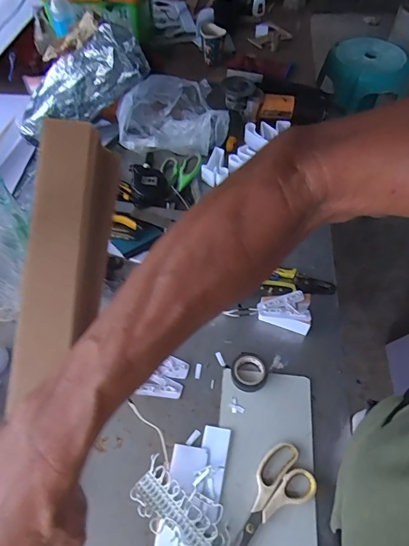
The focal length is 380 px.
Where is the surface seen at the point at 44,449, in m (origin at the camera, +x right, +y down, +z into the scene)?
(-0.091, 0.100, 0.216)

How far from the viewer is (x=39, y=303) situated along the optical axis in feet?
0.936

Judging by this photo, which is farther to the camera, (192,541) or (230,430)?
(230,430)

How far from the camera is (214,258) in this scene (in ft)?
0.757

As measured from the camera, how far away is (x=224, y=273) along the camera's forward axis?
23.4cm

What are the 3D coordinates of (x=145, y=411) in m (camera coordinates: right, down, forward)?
(-0.092, 0.216, 0.593)

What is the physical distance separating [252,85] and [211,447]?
0.837 m

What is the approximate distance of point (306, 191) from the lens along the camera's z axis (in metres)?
0.232

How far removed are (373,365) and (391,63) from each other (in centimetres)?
105.8

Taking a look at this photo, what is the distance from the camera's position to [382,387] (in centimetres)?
136.9

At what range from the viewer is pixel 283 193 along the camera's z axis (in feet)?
0.759

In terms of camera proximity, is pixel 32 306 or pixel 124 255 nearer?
pixel 32 306

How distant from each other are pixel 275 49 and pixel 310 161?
115.0 centimetres

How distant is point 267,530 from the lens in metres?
0.502

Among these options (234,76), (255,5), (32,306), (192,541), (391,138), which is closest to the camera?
(391,138)

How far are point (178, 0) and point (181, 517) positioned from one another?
152.1 centimetres

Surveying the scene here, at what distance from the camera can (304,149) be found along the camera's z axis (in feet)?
0.787

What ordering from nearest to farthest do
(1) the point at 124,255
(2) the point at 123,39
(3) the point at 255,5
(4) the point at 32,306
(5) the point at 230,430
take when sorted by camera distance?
(4) the point at 32,306 → (5) the point at 230,430 → (1) the point at 124,255 → (2) the point at 123,39 → (3) the point at 255,5

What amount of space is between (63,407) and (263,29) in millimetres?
1342

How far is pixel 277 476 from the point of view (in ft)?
1.753

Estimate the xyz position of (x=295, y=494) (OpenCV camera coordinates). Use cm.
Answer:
(12.5, 30.3, 52.3)

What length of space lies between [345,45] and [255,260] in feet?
4.625
